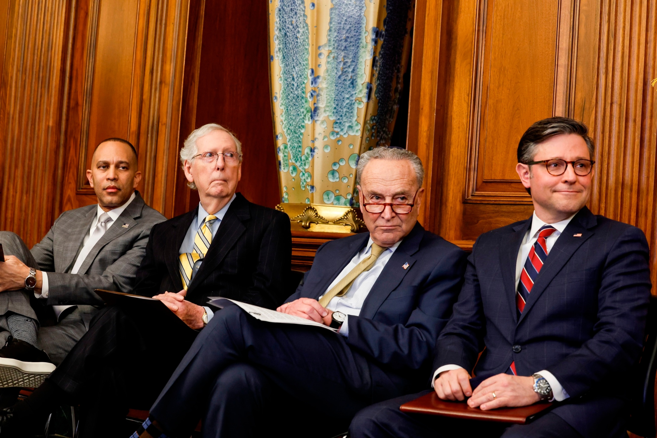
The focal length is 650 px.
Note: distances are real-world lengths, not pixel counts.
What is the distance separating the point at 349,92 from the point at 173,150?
1018 millimetres

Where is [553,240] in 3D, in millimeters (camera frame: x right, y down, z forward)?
(662, 64, 1920)

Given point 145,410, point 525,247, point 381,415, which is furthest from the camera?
point 145,410

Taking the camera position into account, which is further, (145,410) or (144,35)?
(144,35)

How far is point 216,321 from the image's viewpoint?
6.06 ft

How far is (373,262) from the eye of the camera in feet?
7.39

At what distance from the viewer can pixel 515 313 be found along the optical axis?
6.04ft

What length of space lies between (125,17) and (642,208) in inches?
109

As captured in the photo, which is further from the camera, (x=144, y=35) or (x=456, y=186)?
(x=144, y=35)

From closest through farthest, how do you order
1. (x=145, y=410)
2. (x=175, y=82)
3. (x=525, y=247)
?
(x=525, y=247) < (x=145, y=410) < (x=175, y=82)

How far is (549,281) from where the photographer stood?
179 centimetres

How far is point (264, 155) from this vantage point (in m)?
3.94

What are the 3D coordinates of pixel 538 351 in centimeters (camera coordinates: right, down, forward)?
(56, 36, 175)

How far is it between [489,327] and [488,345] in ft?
0.18

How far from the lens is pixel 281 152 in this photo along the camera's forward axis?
323 cm

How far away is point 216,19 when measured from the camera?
12.0ft

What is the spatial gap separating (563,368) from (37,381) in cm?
180

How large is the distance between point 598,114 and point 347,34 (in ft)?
3.86

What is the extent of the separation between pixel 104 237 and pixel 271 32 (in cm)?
128

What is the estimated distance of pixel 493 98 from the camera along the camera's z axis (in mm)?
2783

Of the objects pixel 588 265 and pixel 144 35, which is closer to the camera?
pixel 588 265

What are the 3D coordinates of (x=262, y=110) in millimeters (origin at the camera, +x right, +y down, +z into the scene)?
(-396, -654, 3941)

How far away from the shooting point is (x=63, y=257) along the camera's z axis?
118 inches
